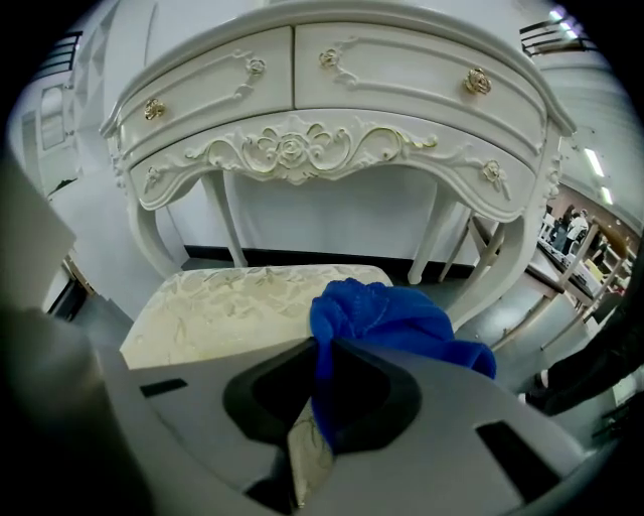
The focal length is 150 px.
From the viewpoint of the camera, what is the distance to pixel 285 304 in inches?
5.48

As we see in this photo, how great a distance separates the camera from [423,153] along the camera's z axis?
0.13 metres

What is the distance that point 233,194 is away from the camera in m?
0.61

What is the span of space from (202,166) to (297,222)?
524mm

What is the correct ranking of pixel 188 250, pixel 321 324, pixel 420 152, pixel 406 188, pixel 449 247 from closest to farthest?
1. pixel 321 324
2. pixel 420 152
3. pixel 406 188
4. pixel 449 247
5. pixel 188 250

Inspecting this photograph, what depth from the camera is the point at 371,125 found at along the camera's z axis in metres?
0.13

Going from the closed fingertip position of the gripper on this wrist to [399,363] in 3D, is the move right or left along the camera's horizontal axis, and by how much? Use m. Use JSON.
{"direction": "right", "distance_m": 0.045}

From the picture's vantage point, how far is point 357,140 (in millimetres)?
139

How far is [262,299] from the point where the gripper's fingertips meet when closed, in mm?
68

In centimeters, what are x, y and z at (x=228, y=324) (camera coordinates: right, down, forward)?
(-8.7, 5.6, 11.9)

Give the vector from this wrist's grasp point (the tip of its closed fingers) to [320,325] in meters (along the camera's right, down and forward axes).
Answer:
(0.004, -0.006, 0.002)

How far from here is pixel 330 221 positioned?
2.168 feet

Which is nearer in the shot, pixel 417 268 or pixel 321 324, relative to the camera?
pixel 321 324

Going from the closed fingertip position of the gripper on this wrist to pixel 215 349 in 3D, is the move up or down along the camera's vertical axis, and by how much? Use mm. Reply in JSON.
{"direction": "down", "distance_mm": 19}

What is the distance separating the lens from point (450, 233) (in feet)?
1.99

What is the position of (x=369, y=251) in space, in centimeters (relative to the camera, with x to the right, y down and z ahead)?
(22.1, -5.1, 73.2)

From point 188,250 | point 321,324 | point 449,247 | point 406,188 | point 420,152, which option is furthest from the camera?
point 188,250

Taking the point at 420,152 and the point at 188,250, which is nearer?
the point at 420,152

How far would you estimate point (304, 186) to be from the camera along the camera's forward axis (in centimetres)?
57.9

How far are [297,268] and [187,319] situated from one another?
13.4 cm

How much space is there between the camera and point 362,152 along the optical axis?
0.15 metres

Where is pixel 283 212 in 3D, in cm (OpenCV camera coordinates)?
(-18.8, -22.3, 65.4)

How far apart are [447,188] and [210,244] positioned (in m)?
1.09

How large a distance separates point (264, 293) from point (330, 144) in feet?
0.58

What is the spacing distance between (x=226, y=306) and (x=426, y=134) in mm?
278

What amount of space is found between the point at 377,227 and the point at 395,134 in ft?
1.80

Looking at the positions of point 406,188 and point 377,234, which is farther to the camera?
point 377,234
